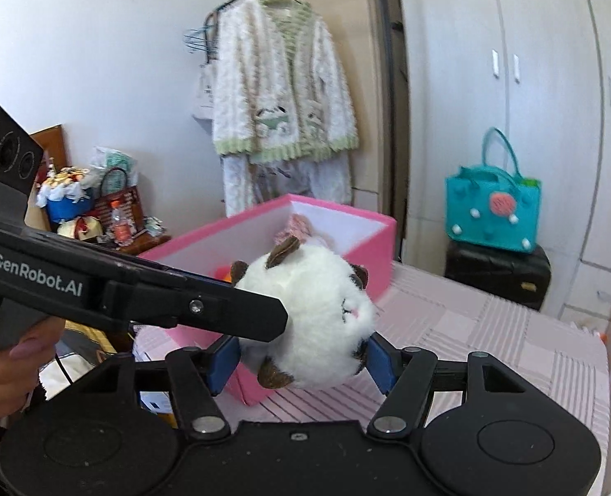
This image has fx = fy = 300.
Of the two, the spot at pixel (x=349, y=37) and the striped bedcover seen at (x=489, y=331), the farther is the spot at pixel (x=349, y=37).
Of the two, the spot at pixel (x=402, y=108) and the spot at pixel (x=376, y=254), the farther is the spot at pixel (x=402, y=108).
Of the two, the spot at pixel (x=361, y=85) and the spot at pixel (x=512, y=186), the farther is the spot at pixel (x=361, y=85).
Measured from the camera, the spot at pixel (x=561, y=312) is 85.7 centimetres away.
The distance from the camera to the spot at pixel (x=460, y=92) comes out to 84.2 centimetres.
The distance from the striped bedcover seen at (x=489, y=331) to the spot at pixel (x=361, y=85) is 111.9 centimetres.
